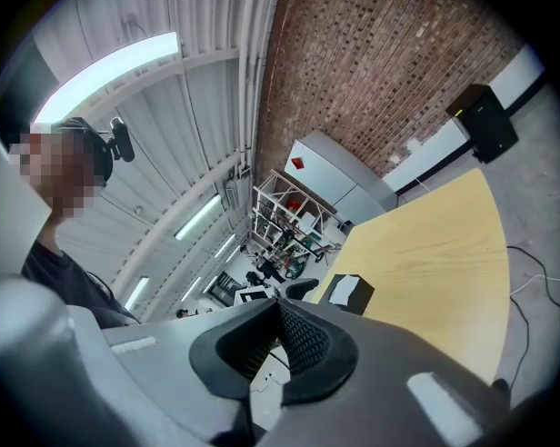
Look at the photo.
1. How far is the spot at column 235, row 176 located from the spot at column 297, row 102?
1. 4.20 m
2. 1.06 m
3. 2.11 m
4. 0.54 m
3
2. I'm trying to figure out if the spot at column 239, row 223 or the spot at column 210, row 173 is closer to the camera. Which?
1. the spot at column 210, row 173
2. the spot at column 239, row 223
1
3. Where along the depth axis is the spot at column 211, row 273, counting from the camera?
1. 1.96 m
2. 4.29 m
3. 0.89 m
2
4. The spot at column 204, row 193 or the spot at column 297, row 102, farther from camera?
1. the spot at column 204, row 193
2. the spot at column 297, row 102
1
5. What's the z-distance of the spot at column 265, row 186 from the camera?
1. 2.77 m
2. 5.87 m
1
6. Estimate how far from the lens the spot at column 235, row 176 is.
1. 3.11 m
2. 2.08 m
1
